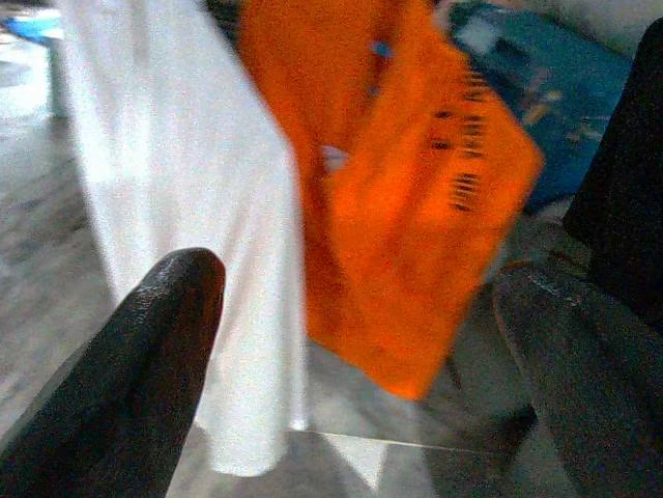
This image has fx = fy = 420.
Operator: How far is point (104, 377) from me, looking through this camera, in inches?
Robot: about 2.3in
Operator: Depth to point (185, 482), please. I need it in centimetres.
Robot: about 70.8cm
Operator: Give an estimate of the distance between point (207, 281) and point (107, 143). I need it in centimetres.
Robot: about 33.1cm
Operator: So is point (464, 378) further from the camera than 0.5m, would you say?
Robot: yes
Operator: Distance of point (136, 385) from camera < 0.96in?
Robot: no
